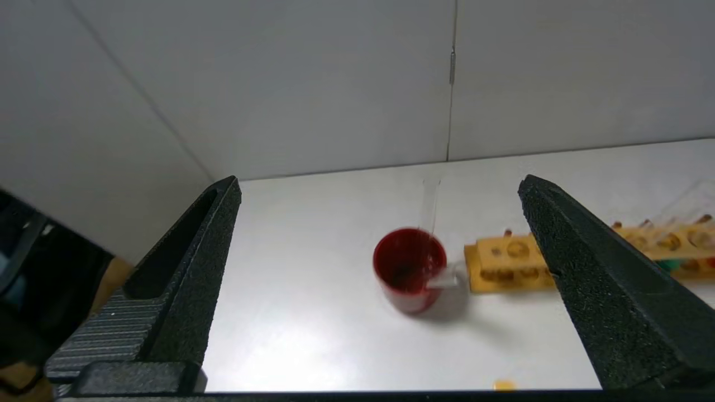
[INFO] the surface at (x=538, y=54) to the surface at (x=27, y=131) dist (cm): 74.7
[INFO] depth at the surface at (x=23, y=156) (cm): 61.2
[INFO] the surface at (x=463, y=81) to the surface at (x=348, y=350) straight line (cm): 36.8
